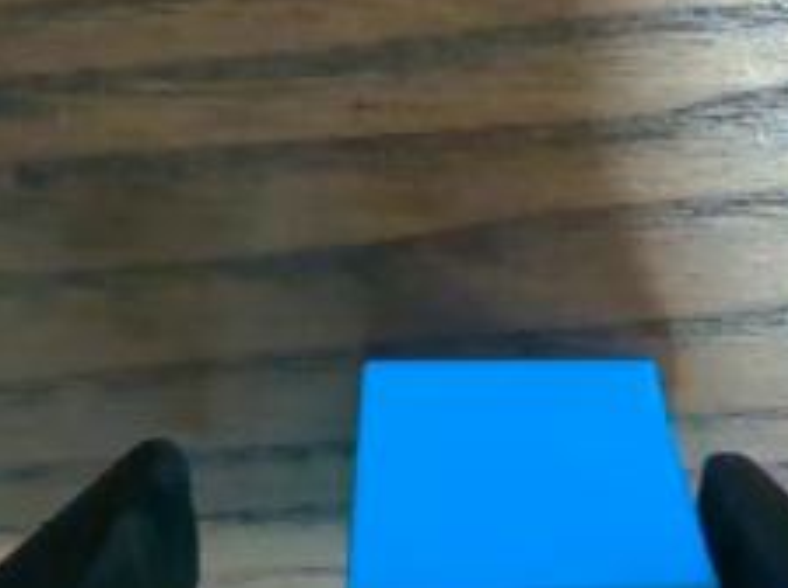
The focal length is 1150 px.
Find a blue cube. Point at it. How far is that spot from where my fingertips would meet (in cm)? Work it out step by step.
Where the fingertips would meet: at (447, 499), depth ≈ 9.8 cm
Blue cube: at (530, 572), depth ≈ 7.5 cm
Forward = object depth - fingertip depth = 7.5 - 9.8 = -2.3 cm
Right of the fingertips ≈ 0.5 cm
Down from the fingertips ≈ -0.2 cm
Distance = sqrt(forward^2 + right^2 + down^2) = sqrt((-2.3)^2 + 0.5^2 + (-0.2)^2) = 2.4 cm
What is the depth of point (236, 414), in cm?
10.1
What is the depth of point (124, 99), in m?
0.089
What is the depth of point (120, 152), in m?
0.091
